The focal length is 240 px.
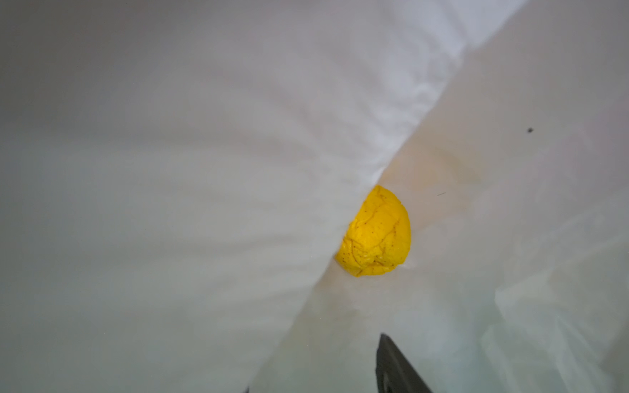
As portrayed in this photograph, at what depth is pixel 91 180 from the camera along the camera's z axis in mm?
166

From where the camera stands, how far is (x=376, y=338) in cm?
19.8

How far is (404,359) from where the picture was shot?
0.075 metres

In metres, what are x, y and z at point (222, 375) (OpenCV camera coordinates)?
(-0.063, 0.115, 0.158)

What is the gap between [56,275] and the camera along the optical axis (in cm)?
14.5

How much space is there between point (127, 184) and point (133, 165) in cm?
1.4

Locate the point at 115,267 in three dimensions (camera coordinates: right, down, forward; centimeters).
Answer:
(-13.4, 4.5, 16.0)

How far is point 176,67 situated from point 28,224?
0.140m

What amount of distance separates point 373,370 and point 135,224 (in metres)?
0.207

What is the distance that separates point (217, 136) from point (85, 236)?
110mm

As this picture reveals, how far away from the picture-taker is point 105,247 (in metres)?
0.160

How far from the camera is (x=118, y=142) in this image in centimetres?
17.8

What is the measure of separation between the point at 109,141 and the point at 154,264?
0.293ft

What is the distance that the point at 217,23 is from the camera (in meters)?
0.210

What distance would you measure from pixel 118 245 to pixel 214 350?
0.310 feet

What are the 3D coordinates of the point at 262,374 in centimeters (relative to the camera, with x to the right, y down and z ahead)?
(-3.7, 11.9, 16.4)

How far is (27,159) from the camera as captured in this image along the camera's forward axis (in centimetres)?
15.2

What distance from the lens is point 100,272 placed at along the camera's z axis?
15.5cm
